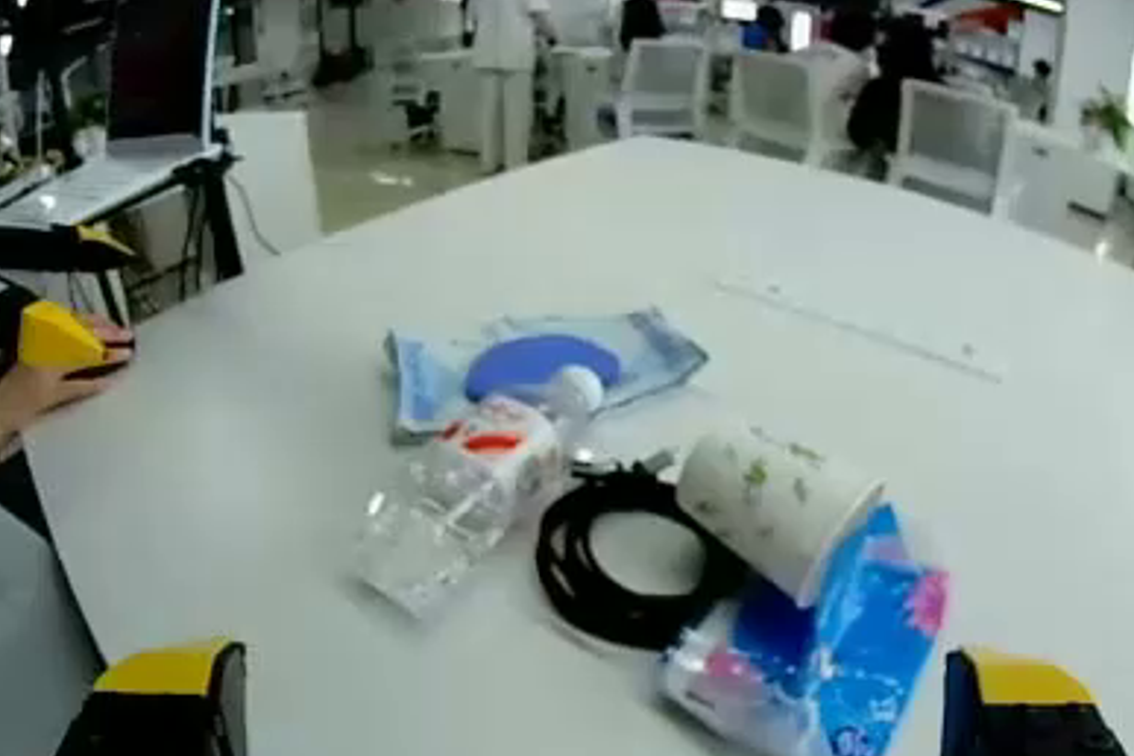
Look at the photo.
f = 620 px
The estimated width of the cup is 0.06 metres.
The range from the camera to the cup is 0.25 metres.
